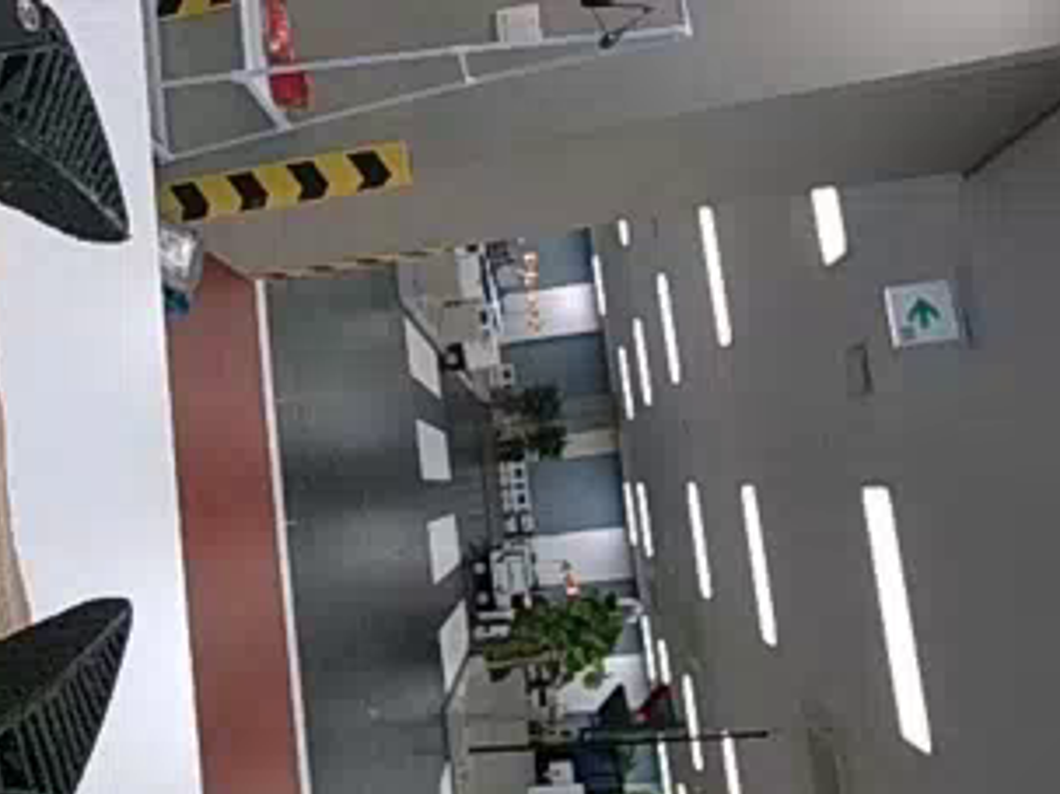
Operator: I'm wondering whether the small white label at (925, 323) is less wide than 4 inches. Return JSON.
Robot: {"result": false}
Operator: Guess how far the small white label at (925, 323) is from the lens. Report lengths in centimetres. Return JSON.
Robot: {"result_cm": 278.5}
